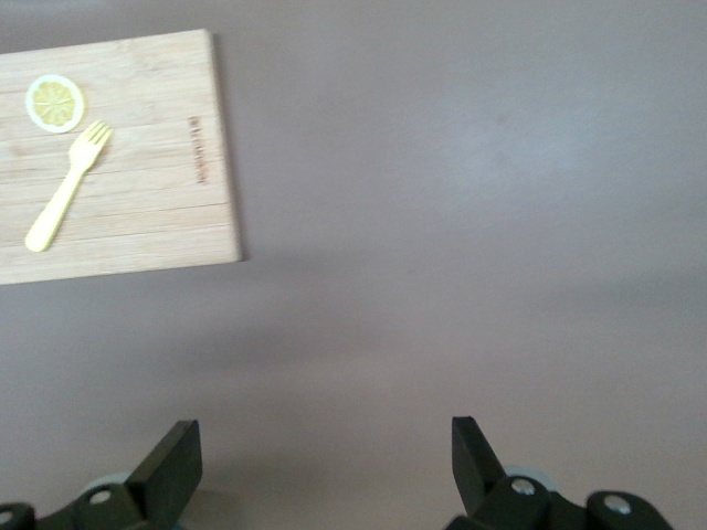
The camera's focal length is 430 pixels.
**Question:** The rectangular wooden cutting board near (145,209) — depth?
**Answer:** About 0.446 metres

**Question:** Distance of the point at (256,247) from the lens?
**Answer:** About 0.467 metres

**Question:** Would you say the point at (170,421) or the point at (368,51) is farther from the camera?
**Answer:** The point at (170,421)

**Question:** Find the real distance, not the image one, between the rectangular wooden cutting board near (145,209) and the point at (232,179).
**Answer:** About 0.095 metres

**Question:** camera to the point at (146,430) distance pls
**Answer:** About 0.500 metres

